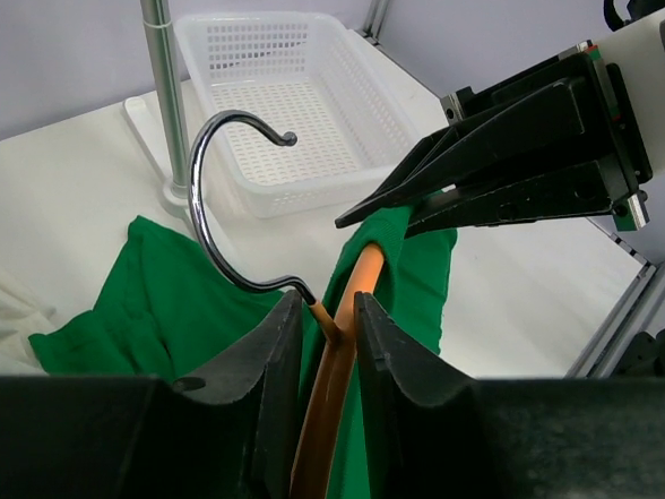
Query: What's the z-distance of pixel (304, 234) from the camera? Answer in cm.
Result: Maybe 59.1 cm.
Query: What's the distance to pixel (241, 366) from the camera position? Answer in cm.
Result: It's about 8.3 cm away.
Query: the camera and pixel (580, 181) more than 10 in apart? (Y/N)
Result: N
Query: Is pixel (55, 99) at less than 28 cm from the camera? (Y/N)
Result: N
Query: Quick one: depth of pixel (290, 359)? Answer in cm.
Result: Looks like 10.3 cm.
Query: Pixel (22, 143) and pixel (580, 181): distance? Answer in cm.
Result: That's roughly 65.5 cm.
